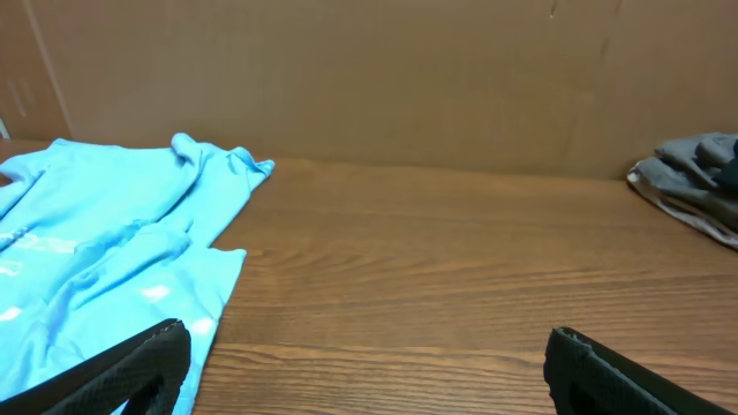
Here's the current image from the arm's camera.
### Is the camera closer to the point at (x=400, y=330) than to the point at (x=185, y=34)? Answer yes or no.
Yes

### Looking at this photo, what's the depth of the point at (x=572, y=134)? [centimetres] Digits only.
62.6

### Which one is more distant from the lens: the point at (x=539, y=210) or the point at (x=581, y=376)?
point at (x=539, y=210)

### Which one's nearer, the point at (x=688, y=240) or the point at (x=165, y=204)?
point at (x=165, y=204)

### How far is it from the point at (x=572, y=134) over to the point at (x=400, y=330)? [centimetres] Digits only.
49.6

